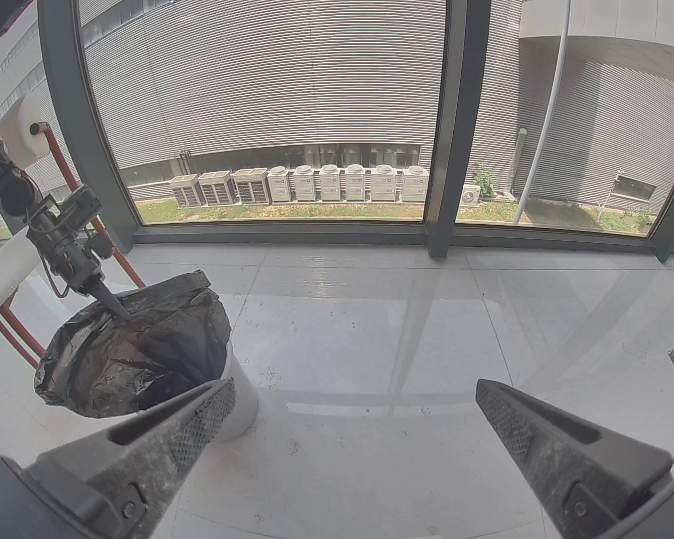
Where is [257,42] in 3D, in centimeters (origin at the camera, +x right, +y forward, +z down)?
(-30.4, 70.6, -81.0)

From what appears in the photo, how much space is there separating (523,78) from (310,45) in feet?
2.61

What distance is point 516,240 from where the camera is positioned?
98.0 centimetres

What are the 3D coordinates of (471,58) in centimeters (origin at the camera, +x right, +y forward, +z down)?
(37.6, 53.4, -60.7)

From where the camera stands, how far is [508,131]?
31.23 inches

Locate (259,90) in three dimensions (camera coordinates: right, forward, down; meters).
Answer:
(-0.305, 0.826, -0.675)

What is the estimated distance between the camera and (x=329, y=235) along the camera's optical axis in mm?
1069

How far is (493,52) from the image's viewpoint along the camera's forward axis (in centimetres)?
62.3

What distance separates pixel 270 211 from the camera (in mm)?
1127

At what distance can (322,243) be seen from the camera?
109.3 centimetres

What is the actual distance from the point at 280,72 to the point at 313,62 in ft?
0.41

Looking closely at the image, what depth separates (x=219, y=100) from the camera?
853 millimetres

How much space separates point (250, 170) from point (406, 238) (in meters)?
0.73

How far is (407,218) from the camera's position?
3.574 ft

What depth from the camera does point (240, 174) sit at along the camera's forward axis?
1.04m
